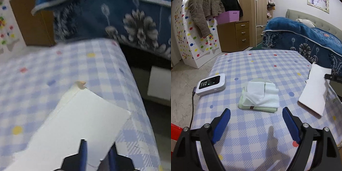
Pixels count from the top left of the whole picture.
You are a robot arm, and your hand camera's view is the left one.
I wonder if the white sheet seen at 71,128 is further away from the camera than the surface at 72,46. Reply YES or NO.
NO
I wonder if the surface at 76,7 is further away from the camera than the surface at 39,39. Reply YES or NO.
NO
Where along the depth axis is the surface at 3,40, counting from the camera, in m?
1.34 meters
